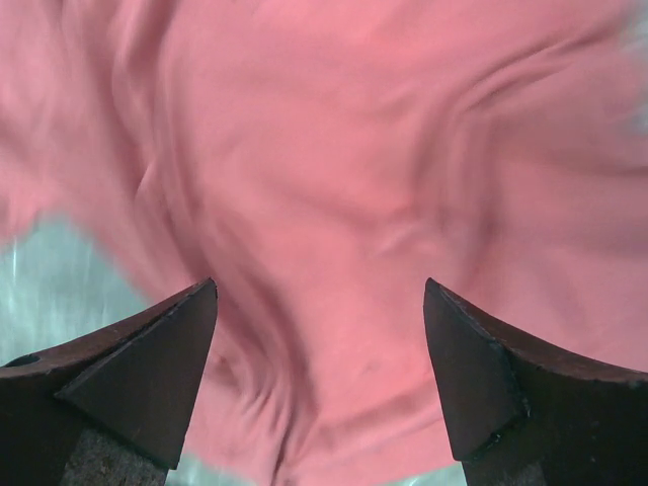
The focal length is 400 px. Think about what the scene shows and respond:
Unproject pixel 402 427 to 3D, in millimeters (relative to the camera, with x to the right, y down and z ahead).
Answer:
(48, 129, 273)

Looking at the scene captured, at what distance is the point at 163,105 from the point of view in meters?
0.261

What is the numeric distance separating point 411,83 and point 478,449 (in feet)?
0.582

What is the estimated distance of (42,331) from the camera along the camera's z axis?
371mm

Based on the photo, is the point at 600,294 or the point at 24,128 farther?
the point at 24,128

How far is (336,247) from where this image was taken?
25.0 centimetres

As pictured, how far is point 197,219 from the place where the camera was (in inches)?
10.94

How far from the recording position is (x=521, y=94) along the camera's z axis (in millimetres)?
195

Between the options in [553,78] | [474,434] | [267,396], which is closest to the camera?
[474,434]

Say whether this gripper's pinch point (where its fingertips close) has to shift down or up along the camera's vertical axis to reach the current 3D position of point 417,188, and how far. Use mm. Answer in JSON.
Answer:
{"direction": "up", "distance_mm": 48}

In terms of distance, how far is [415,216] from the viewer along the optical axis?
0.752ft

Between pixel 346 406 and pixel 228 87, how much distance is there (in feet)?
0.748

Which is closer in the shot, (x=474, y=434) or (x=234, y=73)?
(x=474, y=434)

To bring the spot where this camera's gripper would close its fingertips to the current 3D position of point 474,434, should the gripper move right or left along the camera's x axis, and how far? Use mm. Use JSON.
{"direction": "right", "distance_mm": 39}

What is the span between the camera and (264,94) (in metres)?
0.237

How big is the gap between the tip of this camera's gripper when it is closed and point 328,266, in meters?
0.107

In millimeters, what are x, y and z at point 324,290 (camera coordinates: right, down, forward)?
(-5, 32, 262)

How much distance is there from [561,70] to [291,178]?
153mm

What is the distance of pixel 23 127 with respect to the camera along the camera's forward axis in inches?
12.05

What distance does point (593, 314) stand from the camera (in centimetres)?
21.3

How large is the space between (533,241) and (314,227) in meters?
0.126

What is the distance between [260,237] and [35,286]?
24.1 cm

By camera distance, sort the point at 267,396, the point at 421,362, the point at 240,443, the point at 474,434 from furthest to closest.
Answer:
the point at 240,443, the point at 267,396, the point at 421,362, the point at 474,434

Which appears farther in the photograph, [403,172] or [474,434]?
[403,172]

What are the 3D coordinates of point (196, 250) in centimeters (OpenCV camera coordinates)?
(-9.7, 0.7, 28.6)

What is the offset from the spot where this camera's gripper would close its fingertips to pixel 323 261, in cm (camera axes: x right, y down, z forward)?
(0.0, -0.5, 10.7)

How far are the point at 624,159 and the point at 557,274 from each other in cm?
6.5
